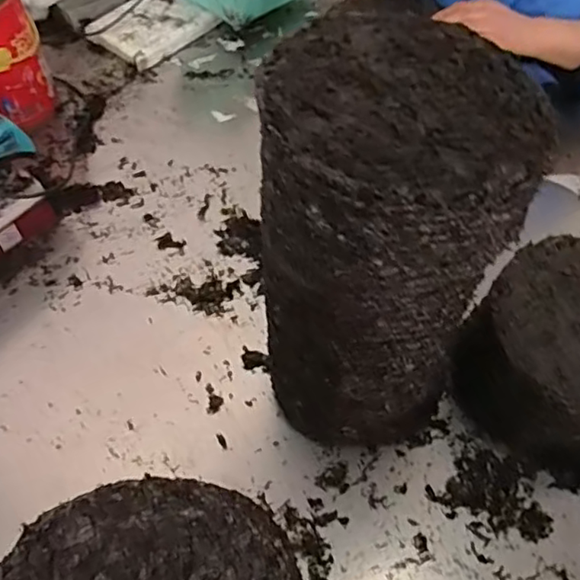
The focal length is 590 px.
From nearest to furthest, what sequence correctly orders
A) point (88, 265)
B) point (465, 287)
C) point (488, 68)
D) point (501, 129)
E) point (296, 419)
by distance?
point (501, 129), point (488, 68), point (465, 287), point (296, 419), point (88, 265)

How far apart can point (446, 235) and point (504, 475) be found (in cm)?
35.4

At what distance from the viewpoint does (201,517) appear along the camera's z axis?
0.378m

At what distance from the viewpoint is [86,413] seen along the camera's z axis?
66.6 centimetres

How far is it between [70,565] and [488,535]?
419 mm

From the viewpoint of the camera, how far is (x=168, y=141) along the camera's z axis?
93.0cm

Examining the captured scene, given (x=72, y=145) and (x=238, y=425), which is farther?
(x=72, y=145)

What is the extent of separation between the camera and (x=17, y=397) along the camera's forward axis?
681 millimetres

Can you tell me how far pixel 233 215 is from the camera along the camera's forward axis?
842 mm

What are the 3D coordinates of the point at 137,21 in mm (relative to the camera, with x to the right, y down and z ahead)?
(-270, -474, 1073)

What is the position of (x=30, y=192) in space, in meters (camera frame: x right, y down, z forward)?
(-0.345, -0.129, 0.793)

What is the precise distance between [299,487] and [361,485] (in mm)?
66

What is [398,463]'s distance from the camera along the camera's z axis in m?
0.627

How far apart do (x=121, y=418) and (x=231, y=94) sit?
59.0 centimetres

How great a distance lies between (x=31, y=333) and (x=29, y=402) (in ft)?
0.327

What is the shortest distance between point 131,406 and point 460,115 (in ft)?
1.550

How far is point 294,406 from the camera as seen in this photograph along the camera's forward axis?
0.627m

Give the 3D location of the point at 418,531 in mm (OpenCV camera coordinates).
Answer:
(130, 245, 585)

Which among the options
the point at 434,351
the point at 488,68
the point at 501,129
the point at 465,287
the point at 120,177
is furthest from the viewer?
the point at 120,177

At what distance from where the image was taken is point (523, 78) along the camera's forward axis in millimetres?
428

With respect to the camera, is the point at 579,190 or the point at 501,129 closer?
the point at 501,129

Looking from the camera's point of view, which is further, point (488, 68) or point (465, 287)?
point (465, 287)

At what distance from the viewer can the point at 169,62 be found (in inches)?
41.68
